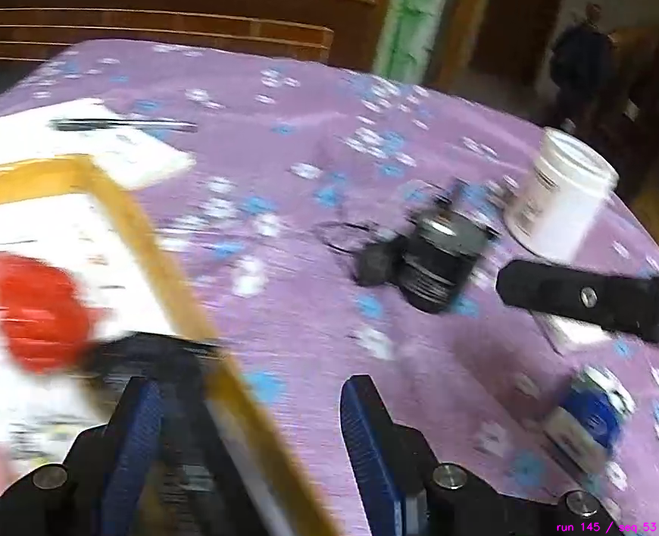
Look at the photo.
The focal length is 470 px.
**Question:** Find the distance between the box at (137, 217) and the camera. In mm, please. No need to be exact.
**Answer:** 254 millimetres

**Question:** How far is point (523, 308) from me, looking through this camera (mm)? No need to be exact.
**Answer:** 154 millimetres

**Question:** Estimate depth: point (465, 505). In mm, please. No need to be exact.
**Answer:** 71 millimetres

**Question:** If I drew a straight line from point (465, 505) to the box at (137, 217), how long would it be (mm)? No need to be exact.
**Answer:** 237 millimetres

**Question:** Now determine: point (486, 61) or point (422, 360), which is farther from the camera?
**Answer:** point (486, 61)

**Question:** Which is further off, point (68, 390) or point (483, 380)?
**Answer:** point (483, 380)

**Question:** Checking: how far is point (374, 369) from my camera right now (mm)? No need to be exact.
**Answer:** 277 millimetres

